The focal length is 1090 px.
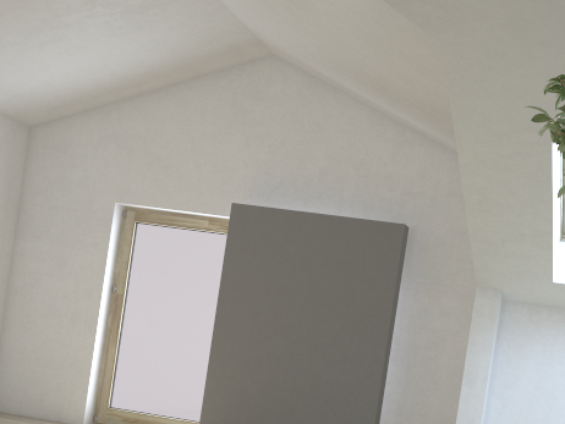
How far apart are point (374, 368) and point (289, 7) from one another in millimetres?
3225

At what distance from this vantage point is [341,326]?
9.54 metres

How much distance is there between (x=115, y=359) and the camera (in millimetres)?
10682

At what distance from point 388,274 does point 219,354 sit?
1.70 metres

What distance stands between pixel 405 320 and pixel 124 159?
3144 mm

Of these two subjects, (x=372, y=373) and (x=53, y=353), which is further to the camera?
(x=53, y=353)

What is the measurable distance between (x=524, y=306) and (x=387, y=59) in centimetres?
237

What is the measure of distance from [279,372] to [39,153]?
10.9 feet

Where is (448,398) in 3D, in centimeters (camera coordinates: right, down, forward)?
(146, 164, 944)

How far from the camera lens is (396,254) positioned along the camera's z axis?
31.2ft

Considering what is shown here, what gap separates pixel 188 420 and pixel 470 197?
4207mm

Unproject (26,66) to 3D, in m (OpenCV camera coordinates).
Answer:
(-2.12, -1.18, 9.78)

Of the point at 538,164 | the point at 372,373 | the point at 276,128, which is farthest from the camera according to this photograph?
the point at 276,128

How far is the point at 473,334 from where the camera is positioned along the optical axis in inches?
334

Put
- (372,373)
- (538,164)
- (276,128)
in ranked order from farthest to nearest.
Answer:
1. (276,128)
2. (372,373)
3. (538,164)

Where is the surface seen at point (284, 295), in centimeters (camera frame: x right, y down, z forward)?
(1, 74, 975)

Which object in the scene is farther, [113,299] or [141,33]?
[113,299]

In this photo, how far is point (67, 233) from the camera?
10.8 m

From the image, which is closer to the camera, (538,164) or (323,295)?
(538,164)

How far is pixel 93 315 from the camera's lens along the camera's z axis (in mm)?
10615

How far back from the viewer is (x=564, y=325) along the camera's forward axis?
843 centimetres

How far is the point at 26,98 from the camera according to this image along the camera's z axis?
34.2 feet

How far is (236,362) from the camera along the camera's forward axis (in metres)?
9.77
